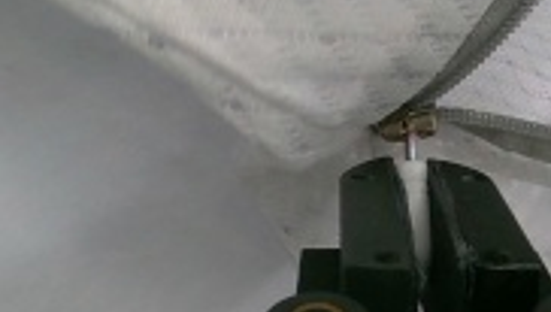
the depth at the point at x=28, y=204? 12.0 centimeters
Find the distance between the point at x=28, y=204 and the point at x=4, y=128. 1.5 centimeters
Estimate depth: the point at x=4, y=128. 12.4 centimeters
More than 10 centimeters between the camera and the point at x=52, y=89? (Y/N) Y
